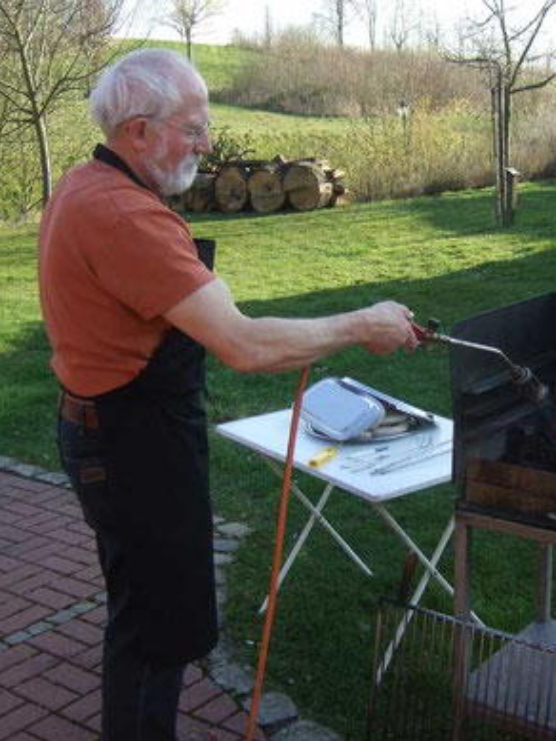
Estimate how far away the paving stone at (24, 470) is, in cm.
548.8
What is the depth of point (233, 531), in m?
4.61
